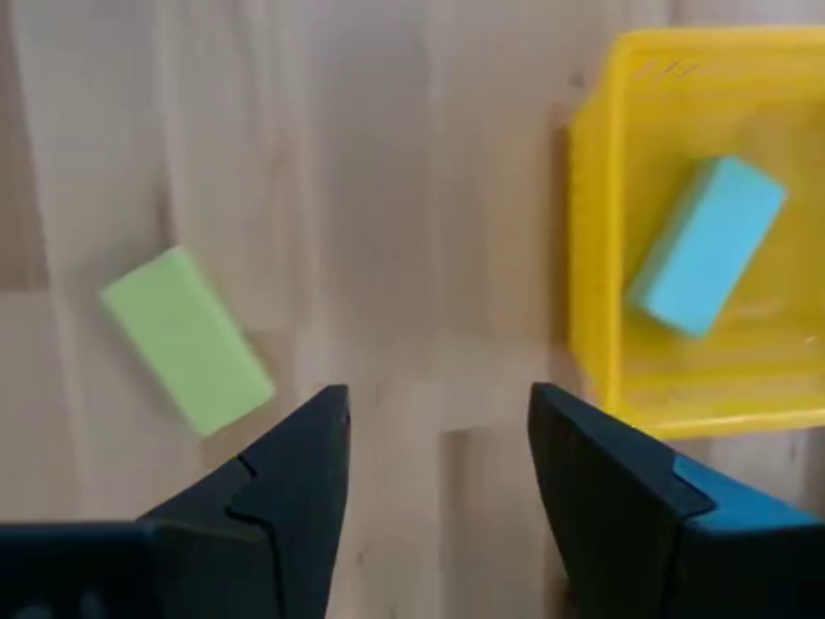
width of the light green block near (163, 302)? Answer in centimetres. 3.1
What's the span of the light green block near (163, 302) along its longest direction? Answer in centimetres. 6.1
